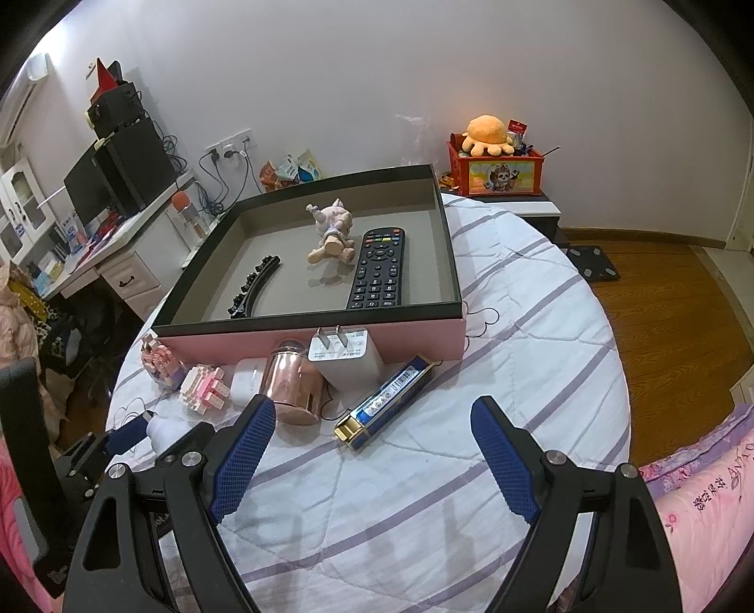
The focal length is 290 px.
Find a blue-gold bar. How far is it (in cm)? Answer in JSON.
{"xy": [383, 405], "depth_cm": 18.3}
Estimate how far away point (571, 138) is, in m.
0.848
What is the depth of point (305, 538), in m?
0.146
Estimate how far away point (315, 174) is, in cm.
103.9
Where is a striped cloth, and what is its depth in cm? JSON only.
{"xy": [406, 524], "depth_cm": 14.3}
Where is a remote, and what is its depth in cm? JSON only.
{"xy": [375, 288], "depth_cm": 24.4}
